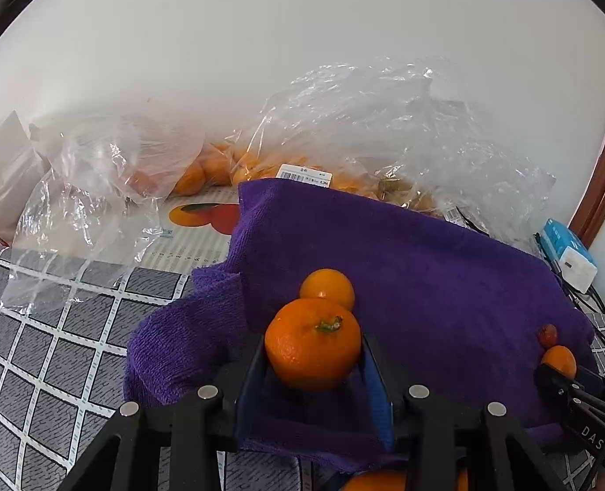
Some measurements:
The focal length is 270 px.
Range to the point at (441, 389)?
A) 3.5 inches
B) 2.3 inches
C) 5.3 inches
C)
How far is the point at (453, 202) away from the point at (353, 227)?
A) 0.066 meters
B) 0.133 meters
B)
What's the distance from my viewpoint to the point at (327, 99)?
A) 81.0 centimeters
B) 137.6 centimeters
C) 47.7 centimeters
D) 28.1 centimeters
D)
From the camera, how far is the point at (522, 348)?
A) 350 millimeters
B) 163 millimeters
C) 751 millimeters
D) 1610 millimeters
B)
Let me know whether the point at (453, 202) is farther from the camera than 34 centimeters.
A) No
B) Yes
A)
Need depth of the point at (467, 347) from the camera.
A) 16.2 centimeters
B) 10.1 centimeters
A)
